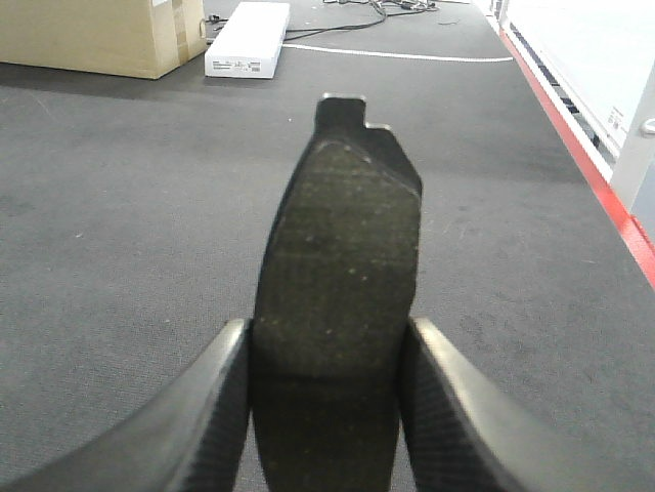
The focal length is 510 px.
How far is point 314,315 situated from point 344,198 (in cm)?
2.7

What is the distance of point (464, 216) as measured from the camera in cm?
62.4

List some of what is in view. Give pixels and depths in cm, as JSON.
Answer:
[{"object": "belt", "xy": [134, 205], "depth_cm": 61.5}]

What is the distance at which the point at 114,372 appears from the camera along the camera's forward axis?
1.325ft

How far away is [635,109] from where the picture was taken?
2.298 feet

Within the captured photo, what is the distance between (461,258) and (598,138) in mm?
458

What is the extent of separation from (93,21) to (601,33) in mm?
929

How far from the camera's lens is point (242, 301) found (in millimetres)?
477

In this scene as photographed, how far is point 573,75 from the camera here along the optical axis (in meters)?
0.98

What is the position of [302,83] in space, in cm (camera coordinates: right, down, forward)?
(-5.1, -30.0, 104.0)

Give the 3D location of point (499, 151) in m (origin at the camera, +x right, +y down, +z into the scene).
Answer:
(0.269, -0.122, 0.792)

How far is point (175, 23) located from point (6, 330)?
31.07 inches

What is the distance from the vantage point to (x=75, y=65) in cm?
102.7

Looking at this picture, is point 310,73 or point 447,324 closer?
point 447,324

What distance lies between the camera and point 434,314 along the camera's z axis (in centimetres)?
47.4

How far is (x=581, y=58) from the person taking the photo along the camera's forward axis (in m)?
0.95

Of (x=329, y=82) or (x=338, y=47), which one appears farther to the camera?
(x=338, y=47)
